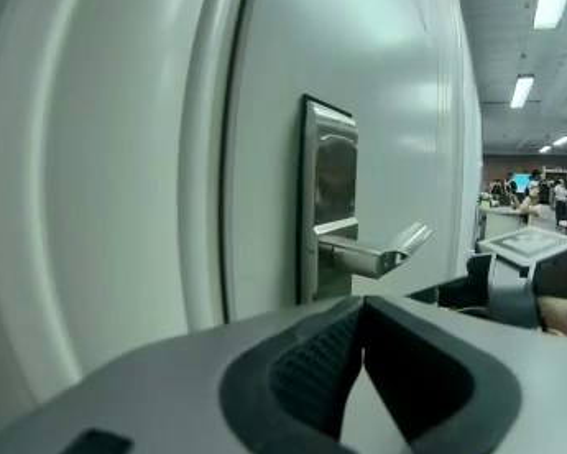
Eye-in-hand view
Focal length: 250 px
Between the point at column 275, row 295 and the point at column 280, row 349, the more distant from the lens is the point at column 275, row 295.
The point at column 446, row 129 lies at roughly 22in from the camera.
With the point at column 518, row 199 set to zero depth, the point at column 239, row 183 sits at -73in.
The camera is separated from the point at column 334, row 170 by 8in.
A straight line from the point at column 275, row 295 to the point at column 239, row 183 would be 3in long.
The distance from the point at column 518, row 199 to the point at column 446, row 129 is 102in.
